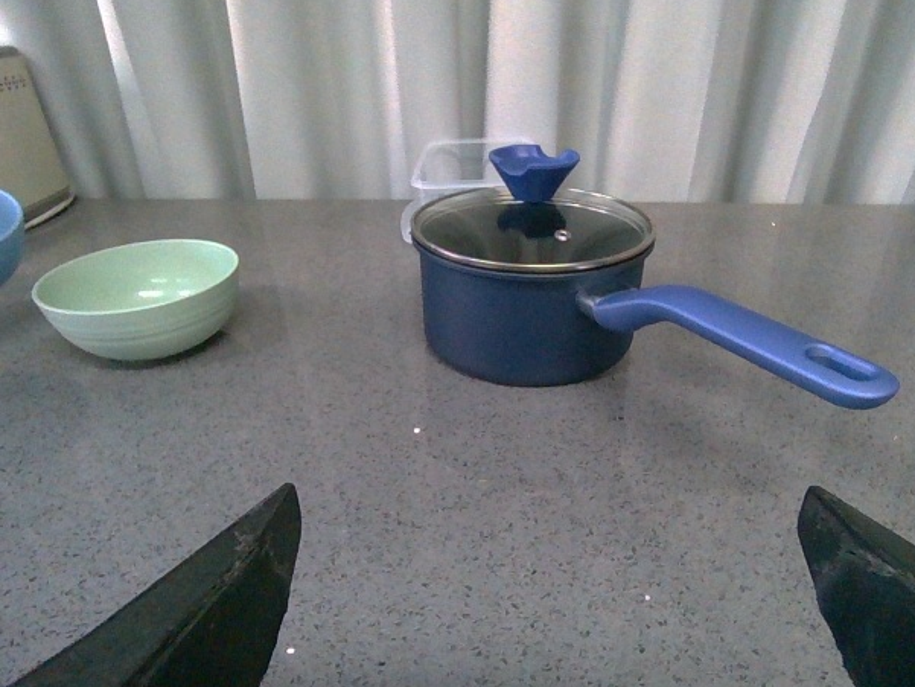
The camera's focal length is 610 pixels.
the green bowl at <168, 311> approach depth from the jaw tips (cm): 29
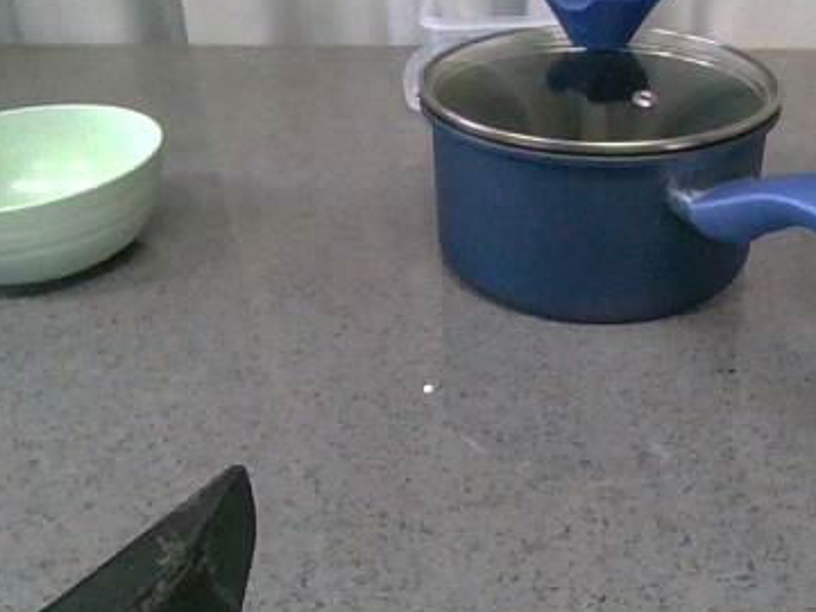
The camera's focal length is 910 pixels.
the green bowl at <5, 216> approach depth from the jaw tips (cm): 28
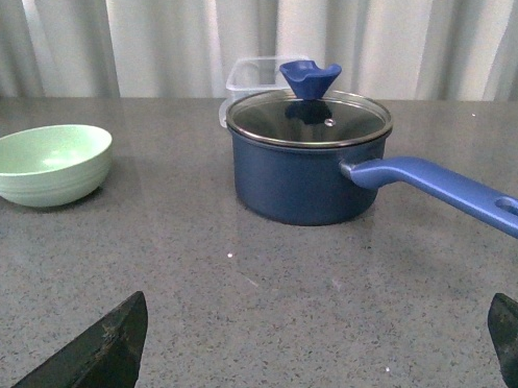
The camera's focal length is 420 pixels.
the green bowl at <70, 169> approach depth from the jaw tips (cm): 29
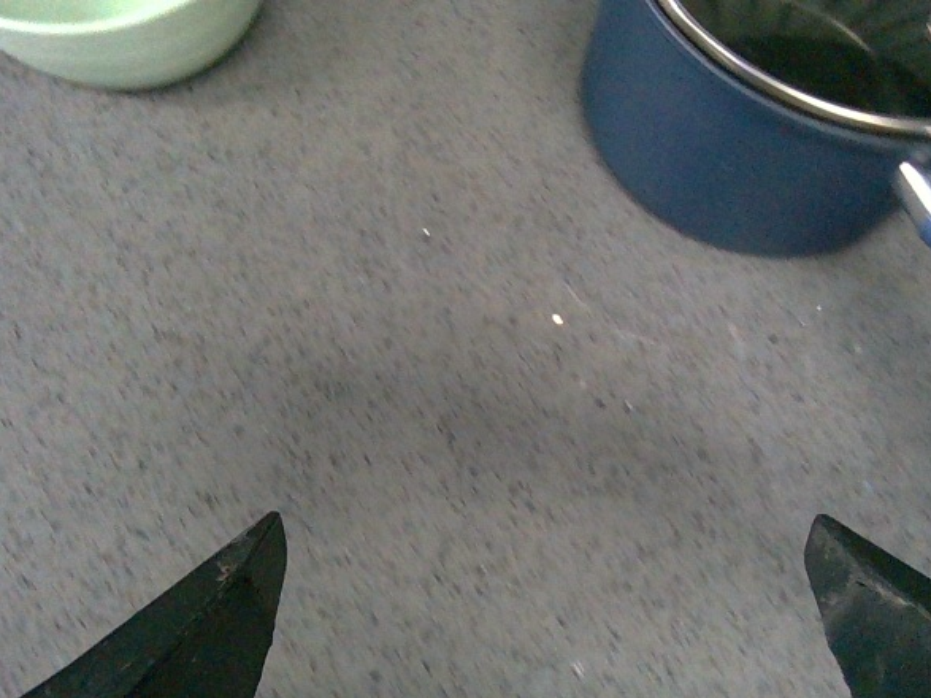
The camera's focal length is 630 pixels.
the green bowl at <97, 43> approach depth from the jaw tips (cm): 18
